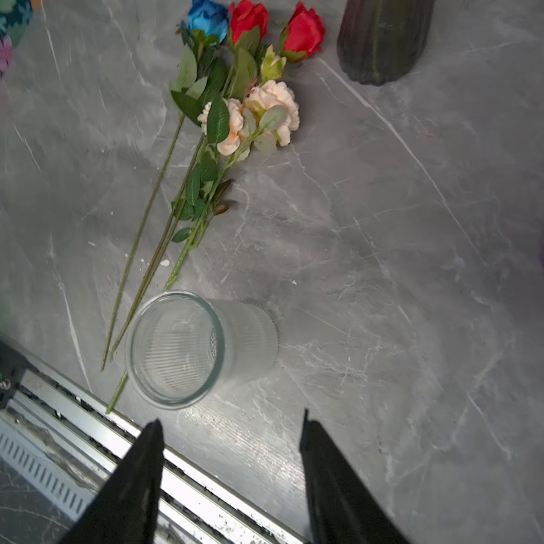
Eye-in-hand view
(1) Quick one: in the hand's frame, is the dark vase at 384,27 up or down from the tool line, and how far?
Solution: Up by 6.0 inches.
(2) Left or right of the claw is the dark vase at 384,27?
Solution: Right.
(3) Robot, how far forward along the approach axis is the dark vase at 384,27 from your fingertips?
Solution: 13.2 inches.
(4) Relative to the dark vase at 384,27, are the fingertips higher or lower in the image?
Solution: Lower.
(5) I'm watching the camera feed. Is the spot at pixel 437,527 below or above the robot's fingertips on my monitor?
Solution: Below.
